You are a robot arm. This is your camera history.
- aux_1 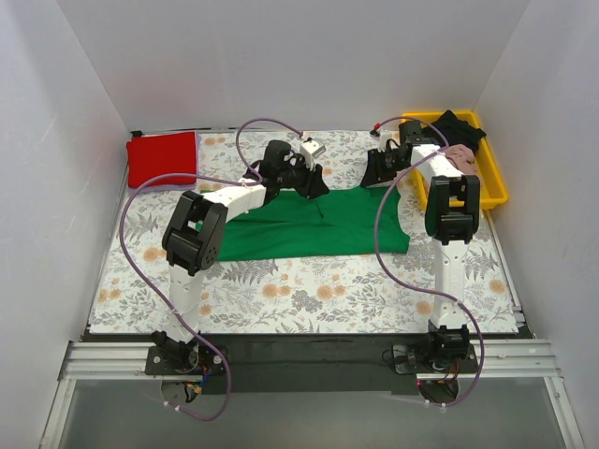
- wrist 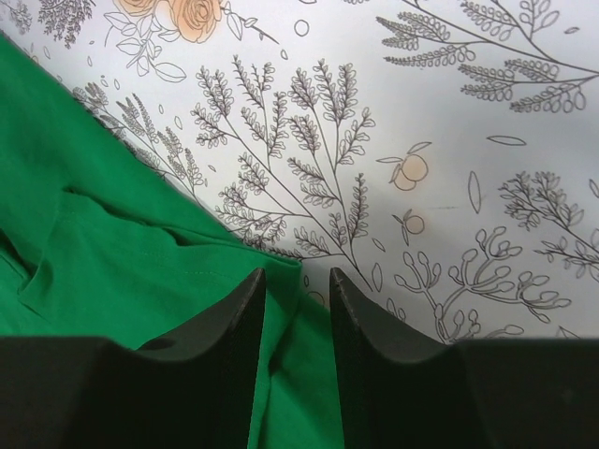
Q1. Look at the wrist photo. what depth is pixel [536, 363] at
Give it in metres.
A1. 0.032 meters

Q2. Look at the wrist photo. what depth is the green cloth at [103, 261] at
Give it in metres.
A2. 0.210 meters

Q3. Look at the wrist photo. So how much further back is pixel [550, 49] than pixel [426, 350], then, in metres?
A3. 0.038 meters

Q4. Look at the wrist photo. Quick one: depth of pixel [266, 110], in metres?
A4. 0.154 meters

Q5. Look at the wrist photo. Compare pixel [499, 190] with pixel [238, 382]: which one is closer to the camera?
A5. pixel [238, 382]

